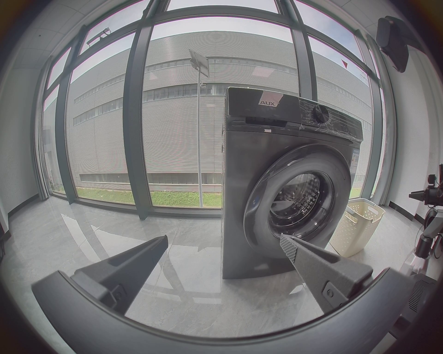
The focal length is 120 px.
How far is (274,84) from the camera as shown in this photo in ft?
2.632

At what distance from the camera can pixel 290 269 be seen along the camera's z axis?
51.4cm

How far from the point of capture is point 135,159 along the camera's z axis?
33.70 inches

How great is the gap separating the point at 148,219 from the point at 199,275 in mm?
742

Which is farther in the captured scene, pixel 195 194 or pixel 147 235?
pixel 195 194

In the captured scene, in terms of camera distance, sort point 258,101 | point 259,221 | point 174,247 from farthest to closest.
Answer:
point 174,247, point 259,221, point 258,101

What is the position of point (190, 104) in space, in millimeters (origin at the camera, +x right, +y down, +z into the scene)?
(-242, -580, 854)

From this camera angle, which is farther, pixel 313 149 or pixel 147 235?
pixel 147 235

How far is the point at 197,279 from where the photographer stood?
0.516 metres

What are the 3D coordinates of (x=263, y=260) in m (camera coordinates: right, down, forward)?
(0.197, 0.388, 0.467)

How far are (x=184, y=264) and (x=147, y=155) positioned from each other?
91.8cm

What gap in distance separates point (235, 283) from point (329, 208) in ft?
1.923

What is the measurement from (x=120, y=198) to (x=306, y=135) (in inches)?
64.65

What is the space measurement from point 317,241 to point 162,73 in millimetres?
1581

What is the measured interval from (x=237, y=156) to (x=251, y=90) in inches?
7.28

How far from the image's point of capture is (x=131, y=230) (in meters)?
0.821

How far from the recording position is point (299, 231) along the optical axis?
1.474ft

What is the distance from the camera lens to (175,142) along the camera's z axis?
94.2 cm

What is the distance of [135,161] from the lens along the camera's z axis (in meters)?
0.857

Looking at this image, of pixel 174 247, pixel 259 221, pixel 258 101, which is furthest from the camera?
pixel 174 247

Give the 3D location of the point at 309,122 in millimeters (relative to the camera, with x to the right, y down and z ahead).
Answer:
(262, -161, 283)

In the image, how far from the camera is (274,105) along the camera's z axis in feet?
0.909

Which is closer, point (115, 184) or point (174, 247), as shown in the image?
point (174, 247)
